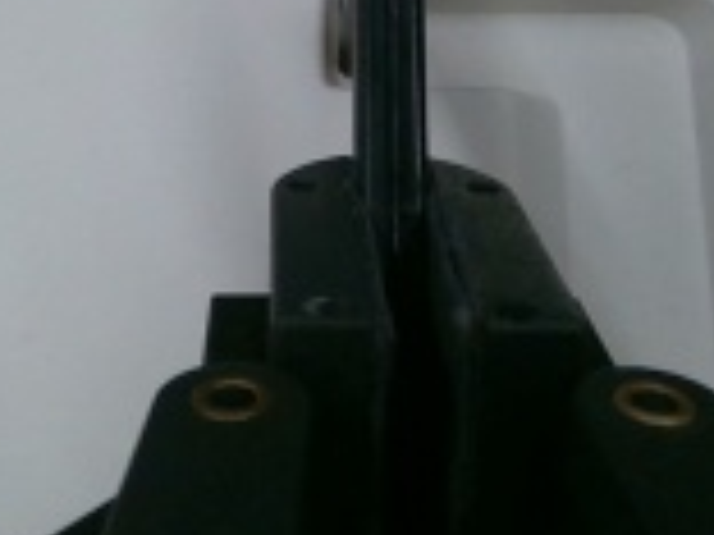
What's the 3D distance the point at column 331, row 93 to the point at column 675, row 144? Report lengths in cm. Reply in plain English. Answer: About 5.3cm.
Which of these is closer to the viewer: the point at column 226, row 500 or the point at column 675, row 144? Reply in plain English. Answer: The point at column 226, row 500 is nearer the lens.
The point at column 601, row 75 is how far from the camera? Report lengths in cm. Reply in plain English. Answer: It's about 15.8cm away.
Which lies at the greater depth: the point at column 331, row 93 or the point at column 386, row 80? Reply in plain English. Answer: The point at column 331, row 93 is farther.
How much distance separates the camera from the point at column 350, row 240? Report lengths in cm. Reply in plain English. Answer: 9.1cm, roughly.
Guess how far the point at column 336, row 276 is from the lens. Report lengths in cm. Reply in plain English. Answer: Maybe 8.4cm.
